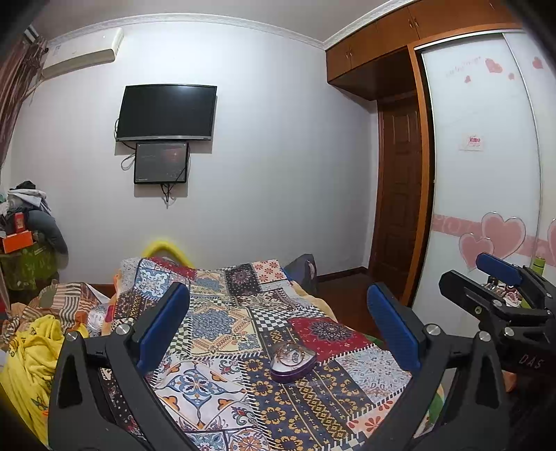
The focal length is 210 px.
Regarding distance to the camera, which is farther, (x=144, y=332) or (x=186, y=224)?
(x=186, y=224)

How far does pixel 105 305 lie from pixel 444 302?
5.530 ft

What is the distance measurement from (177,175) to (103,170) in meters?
0.62

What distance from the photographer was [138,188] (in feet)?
4.21

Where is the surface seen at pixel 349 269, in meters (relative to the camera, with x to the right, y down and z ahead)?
(0.800, 0.511, 2.275)

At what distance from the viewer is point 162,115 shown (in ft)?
3.91

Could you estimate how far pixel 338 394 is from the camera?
0.928 ft

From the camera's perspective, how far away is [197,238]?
153.0cm

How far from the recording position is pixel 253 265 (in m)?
1.01

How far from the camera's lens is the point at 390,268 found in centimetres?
196.3

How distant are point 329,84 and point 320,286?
2.05 meters

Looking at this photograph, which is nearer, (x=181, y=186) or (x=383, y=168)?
(x=181, y=186)

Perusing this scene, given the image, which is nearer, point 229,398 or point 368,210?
point 229,398

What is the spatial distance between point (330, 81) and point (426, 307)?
2086 millimetres

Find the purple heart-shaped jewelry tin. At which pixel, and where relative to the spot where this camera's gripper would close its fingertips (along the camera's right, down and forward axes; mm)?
[293, 362], offset (31, 250, 241)

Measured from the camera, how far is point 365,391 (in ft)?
0.90

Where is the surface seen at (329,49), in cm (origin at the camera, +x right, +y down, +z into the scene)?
(52.9, -180.1, 160.6)

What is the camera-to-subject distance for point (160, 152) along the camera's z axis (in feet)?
4.08

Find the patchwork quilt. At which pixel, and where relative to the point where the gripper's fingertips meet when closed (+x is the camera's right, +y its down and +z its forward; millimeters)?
(222, 322), offset (-150, 229, 383)
